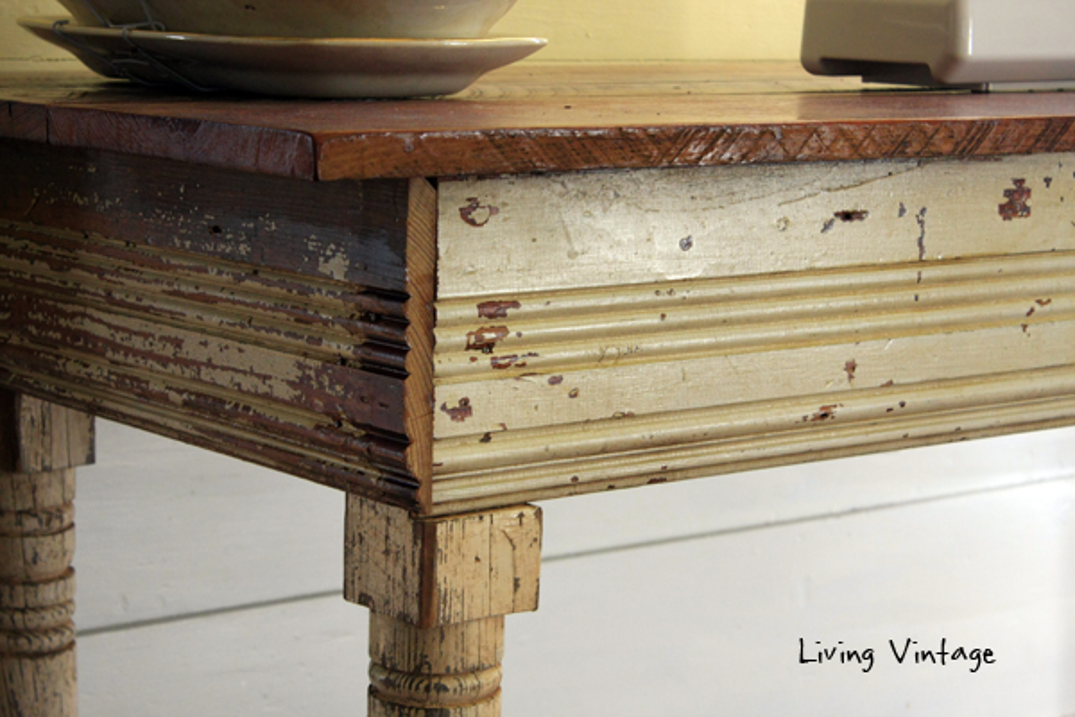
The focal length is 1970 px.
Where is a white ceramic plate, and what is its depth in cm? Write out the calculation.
Location: (287, 60)
Endpoints: (18, 20), (538, 49)
Apparent span = sqrt((538 - 18)**2 + (49 - 20)**2) = 521 px
Real span ~ 34.0 cm
Distance from the camera = focal length * real span / apparent span = 1970 * 34.0 / 521 = 128.6 cm
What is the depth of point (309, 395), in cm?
115.1
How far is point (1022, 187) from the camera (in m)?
1.273
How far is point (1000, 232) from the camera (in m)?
1.270
